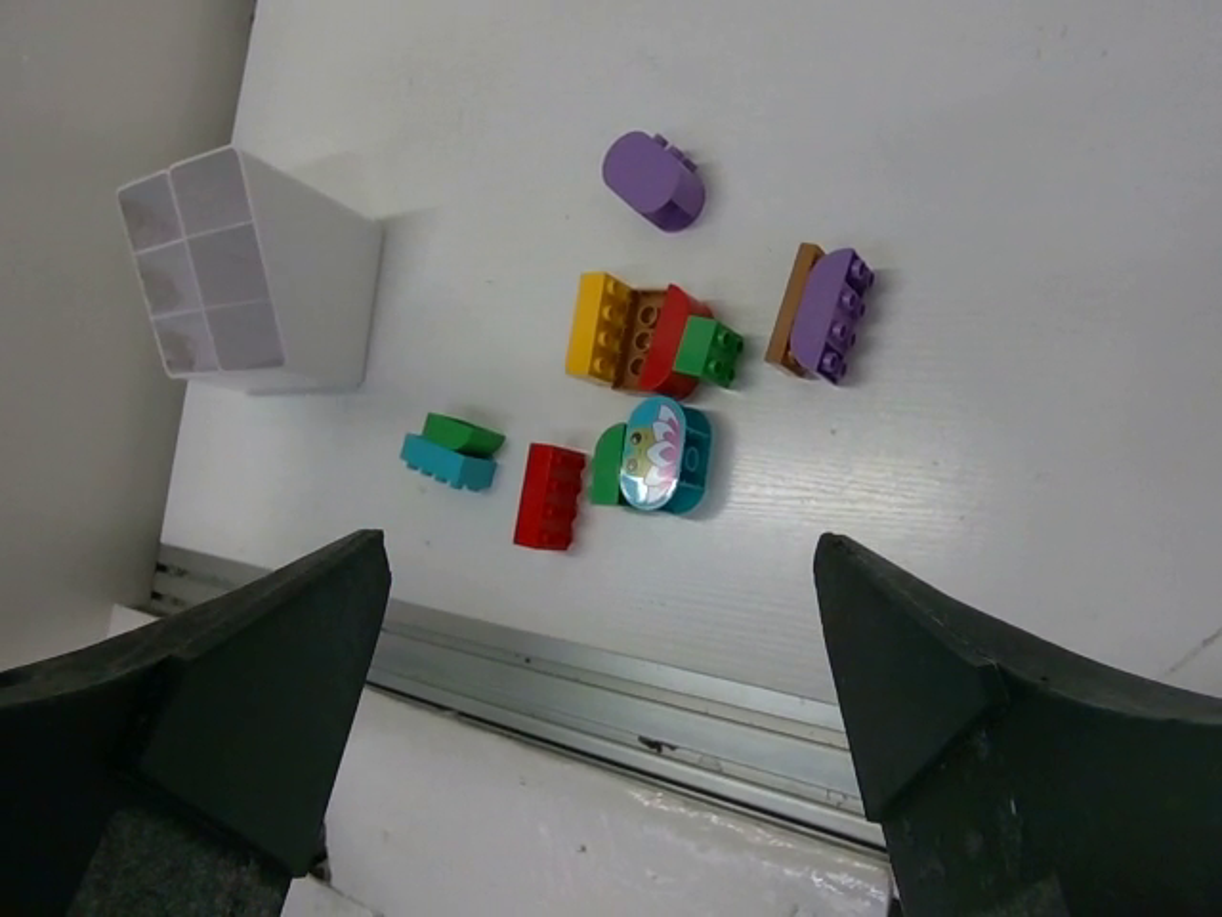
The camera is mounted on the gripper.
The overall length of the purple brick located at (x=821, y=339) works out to 6.5 cm.
